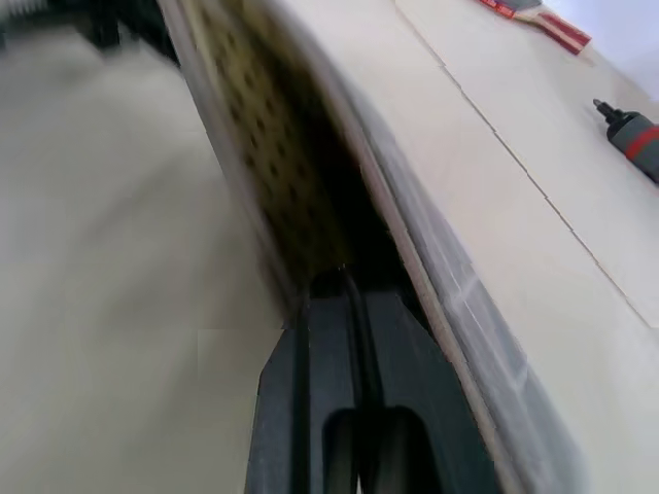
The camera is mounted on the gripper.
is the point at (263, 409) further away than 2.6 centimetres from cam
Yes
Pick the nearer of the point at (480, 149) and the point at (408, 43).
The point at (480, 149)
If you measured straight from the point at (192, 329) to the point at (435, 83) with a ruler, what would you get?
30.2 centimetres
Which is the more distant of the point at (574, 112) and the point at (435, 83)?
The point at (574, 112)
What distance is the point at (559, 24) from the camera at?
55.0 centimetres
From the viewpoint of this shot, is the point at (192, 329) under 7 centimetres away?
No
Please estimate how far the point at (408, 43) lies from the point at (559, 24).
31.5 centimetres
